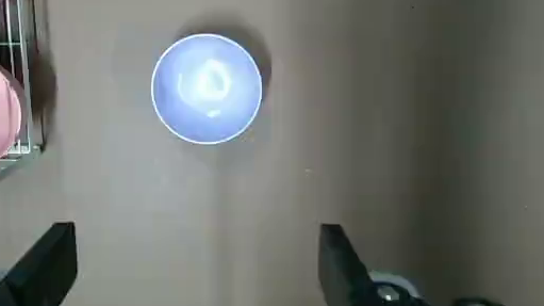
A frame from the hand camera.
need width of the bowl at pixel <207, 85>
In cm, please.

13.8 cm

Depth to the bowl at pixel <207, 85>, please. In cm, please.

55.0 cm

